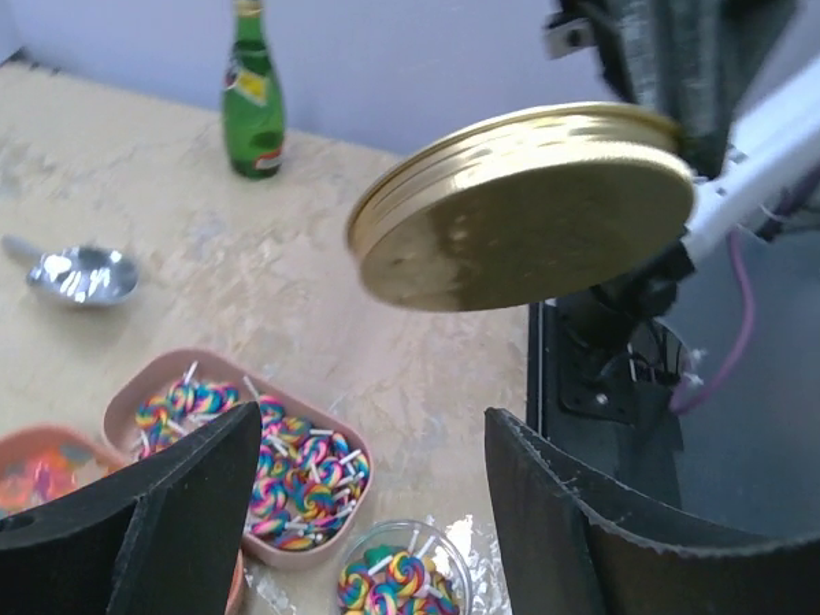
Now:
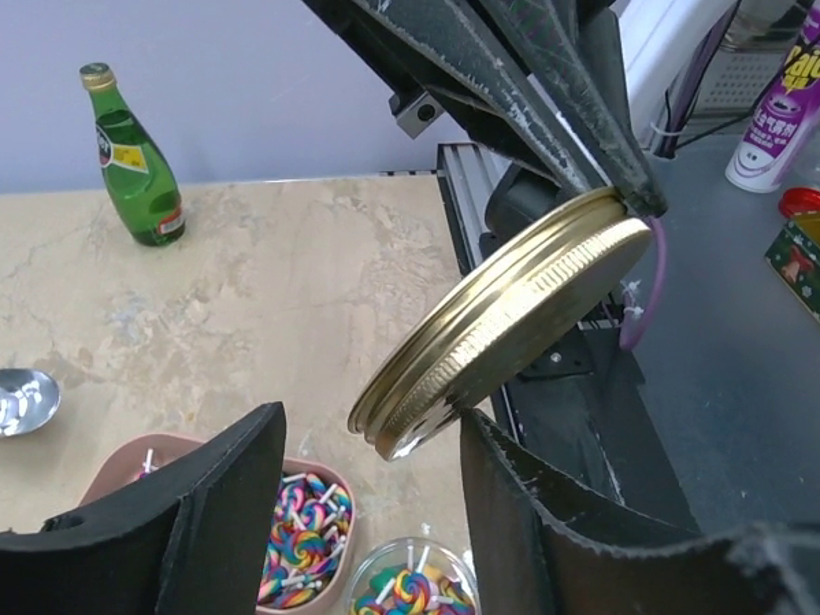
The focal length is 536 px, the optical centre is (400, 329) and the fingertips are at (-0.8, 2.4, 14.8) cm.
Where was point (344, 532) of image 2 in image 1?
[355, 497]
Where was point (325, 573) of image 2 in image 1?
[327, 529]
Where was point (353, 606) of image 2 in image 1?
[345, 569]
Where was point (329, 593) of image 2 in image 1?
[325, 550]
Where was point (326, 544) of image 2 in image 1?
[334, 504]
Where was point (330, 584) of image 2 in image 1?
[329, 541]
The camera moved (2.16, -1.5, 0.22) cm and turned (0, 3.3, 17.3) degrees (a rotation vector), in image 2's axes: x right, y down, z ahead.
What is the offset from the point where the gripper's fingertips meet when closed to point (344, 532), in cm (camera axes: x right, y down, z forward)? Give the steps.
Match in image 1: (355, 497)
Lens distortion: small
With the camera's turn undone = (355, 497) rotated by (0, -3.3, -17.3) degrees = (377, 508)
Disparity in x = 377 - 344 = 33 px
Pixels from centre = 377 - 400 = -23 px
Depth = (focal length * move right - pixels from centre * move ahead) / disparity = (536 * 2.16 - (-23) * 0.22) / 33 = (1157.76 - (-5.06)) / 33 = 1162.82 / 33 = 35.2 cm
Right of the camera = (x - centre x) * depth / focal length = (344 - 400) * 35.2 / 536 = -3.7 cm
Down from the camera = (y - centre y) * depth / focal length = (532 - 329) * 35.2 / 536 = 13.3 cm
From the fingertips = (right, down, depth) - fingertips = (-3.7, 13.3, 35.2) - (-0.8, 2.4, 14.8) = (-2.9, 10.9, 20.4) cm
Would closing now pinch that exact spot? no
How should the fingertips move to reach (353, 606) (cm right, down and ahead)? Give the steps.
Match in image 1: (345, 569)
Lens distortion: small
With the camera's turn undone = (345, 569) rotated by (0, -3.3, -17.3) degrees = (388, 580)
Disparity in x = 388 - 353 = 35 px
Pixels from centre = 388 - 400 = -12 px
Depth = (focal length * move right - pixels from centre * move ahead) / disparity = (536 * 2.16 - (-12) * 0.22) / 35 = (1157.76 - (-2.64)) / 35 = 1160.4 / 35 = 33.2 cm
Right of the camera ≈ -2.9 cm
Down from the camera ≈ 17.4 cm
From the fingertips = (right, down, depth) - fingertips = (-2.9, 17.4, 33.2) - (-0.8, 2.4, 14.8) = (-2.1, 15.0, 18.4) cm
Would closing now pinch that exact spot? no
